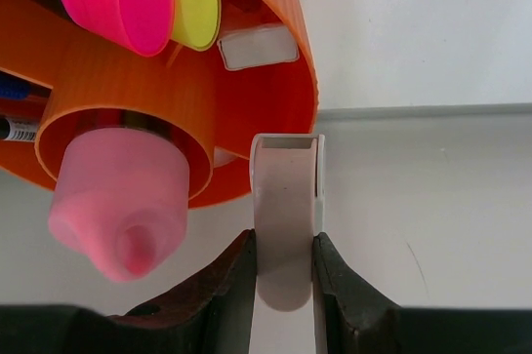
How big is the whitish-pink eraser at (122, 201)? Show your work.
Real size ~ 4.6 cm
Opposite edges: (104, 274), (140, 131)
Size in pixels = sqrt((140 - 104)**2 + (274 - 131)**2) = 147 px
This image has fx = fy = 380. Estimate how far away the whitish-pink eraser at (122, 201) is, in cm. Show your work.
Depth = focal length * real size / size in pixels = 380 * 4.6 / 147 = 11.9 cm
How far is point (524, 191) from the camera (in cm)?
33.1
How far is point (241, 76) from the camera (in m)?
0.20
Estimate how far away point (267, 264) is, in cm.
14.3
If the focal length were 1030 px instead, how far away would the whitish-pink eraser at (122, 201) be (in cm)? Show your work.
Depth = focal length * real size / size in pixels = 1030 * 4.6 / 147 = 32.2 cm
